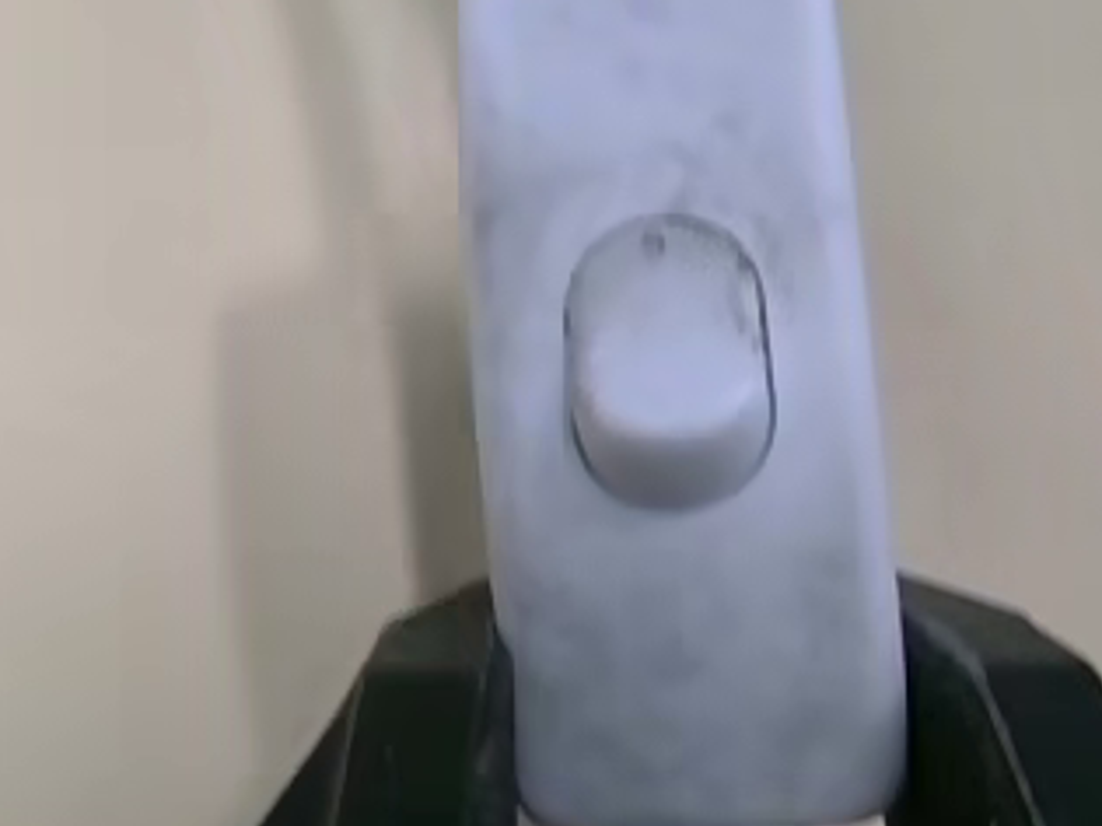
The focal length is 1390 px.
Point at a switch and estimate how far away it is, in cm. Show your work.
Location: (673, 372)
Edges: (653, 218), (679, 504)
Size in the image = sqrt((679 - 653)**2 + (504 - 218)**2) = 287 px
Physical size ~ 1.7 cm
Depth = focal length * physical size / size in the image = 1390 * 1.7 / 287 = 8.2 cm
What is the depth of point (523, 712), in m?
0.084
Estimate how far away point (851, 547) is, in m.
0.081
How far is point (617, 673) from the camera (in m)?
0.083
